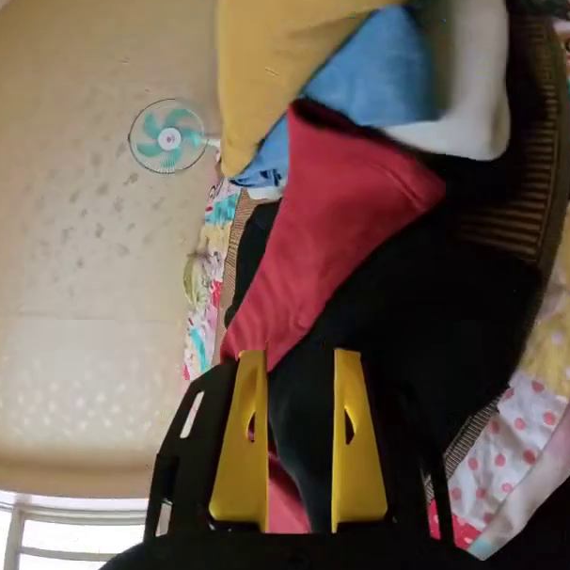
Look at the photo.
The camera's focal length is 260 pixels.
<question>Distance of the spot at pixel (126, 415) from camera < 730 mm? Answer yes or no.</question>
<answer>No.</answer>
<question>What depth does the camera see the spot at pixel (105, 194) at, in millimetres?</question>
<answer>Its depth is about 1395 mm.</answer>
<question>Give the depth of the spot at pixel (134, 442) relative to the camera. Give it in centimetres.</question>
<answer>184.7 cm, roughly.</answer>
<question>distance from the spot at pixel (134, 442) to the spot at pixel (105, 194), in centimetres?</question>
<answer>I'd say 200.2 cm.</answer>
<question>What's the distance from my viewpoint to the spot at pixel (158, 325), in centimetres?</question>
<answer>It's about 173.6 cm away.</answer>
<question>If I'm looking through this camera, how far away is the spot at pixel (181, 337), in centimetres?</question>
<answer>Depth: 182.7 cm.</answer>
